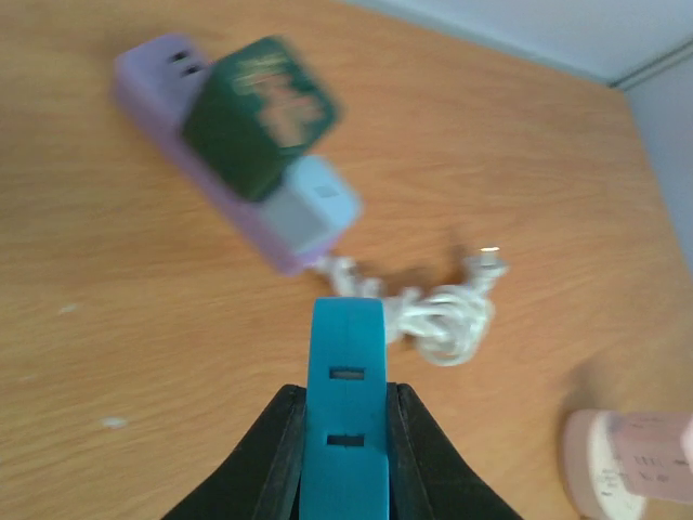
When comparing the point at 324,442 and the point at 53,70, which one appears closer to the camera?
the point at 324,442

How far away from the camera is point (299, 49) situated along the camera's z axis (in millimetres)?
346

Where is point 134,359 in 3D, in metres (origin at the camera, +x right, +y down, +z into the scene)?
(-0.109, 0.053, 0.220)

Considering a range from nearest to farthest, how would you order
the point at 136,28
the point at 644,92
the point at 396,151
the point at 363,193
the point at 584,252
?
1. the point at 136,28
2. the point at 363,193
3. the point at 396,151
4. the point at 584,252
5. the point at 644,92

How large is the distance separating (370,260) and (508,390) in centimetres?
18.1

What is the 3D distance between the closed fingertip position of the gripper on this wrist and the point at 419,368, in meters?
0.245

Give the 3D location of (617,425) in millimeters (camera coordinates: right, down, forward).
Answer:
(266, 163, 406)

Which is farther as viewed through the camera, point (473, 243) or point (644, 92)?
point (644, 92)

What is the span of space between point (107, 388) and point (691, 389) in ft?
2.448

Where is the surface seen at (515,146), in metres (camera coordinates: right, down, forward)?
(0.206, -0.131, 0.503)

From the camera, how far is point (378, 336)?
0.301 ft

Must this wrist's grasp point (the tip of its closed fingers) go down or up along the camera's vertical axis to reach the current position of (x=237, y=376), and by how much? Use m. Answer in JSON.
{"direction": "down", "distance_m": 0.036}

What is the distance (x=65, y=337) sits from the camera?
0.205 metres

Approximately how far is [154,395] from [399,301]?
155mm

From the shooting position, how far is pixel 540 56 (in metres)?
0.628

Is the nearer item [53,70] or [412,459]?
[412,459]

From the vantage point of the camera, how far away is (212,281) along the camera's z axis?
0.254 m

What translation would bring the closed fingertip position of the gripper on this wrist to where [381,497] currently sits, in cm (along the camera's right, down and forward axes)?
(0.6, 1.0, -1.8)

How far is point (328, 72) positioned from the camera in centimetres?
35.8

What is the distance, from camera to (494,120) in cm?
49.1

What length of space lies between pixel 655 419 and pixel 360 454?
1.412 ft

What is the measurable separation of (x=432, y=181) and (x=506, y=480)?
0.266m

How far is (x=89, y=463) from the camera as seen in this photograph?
19.8 cm

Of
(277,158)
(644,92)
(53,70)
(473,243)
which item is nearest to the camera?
(277,158)

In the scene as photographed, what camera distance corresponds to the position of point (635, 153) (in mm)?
737

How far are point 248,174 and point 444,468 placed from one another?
183 millimetres

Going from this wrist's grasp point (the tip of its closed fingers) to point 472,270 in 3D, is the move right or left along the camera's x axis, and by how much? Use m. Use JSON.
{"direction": "right", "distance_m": 0.110}
